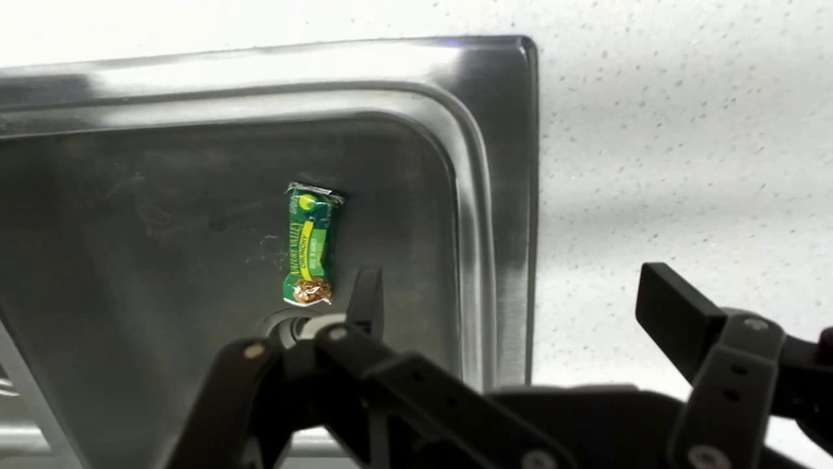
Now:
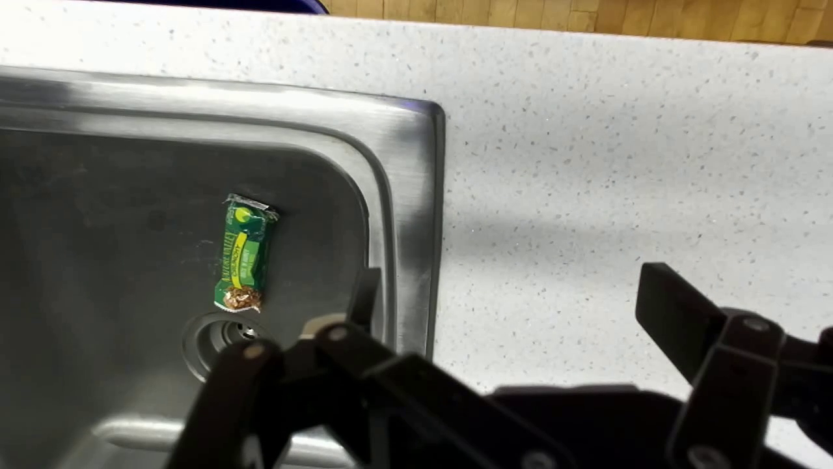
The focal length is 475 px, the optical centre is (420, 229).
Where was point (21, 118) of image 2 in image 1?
[84, 118]
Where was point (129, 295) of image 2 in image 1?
[198, 301]
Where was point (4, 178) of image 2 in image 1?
[65, 194]
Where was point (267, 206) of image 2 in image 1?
[330, 190]
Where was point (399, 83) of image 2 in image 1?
[484, 19]
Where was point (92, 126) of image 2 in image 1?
[157, 116]
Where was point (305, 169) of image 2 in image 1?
[366, 147]
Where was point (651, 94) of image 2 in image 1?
out of view
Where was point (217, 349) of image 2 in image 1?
[289, 348]
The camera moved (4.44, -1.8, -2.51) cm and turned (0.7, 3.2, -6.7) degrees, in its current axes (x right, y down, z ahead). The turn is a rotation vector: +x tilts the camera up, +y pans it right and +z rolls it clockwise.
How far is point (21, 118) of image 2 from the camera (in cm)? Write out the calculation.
In image 1: (84, 118)
Lens distortion: small
With the camera's turn undone = (84, 118) rotated by (-0.7, -3.2, 6.7) degrees = (60, 78)
Shift in y = 78 - 118 = -40 px
Pixels from centre = 78 - 229 = -151 px
Depth = (focal length * move down - pixels from centre * move ahead) / shift = (475 * (-1.8) - (-151) * (-2.51)) / (-40) = (-855 - 379.01) / (-40) = -1234.01 / (-40) = 30.9 cm
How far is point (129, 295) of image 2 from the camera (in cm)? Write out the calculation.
In image 1: (198, 301)
Lens distortion: small
With the camera's turn undone = (198, 301) rotated by (-0.7, -3.2, 6.7) degrees = (157, 280)
Shift in x = 157 - 129 = 28 px
Pixels from centre = 157 - 420 = -263 px
Depth = (focal length * move right - pixels from centre * move ahead) / shift = (475 * 4.44 - (-263) * (-2.51)) / 28 = (2109 - 660.13) / 28 = 1448.87 / 28 = 51.7 cm
